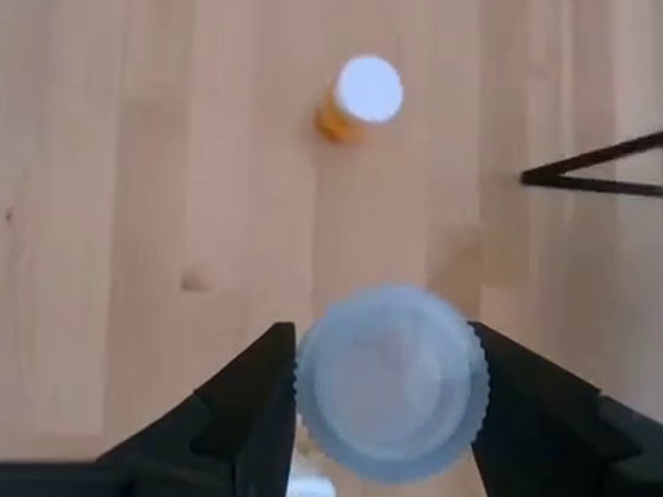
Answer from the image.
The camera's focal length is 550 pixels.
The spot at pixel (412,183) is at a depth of 17 in.
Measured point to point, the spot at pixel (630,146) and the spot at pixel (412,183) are 6 in apart.
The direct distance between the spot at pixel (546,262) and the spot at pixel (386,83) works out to 9 in.
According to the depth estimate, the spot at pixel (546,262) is 18 in from the camera.
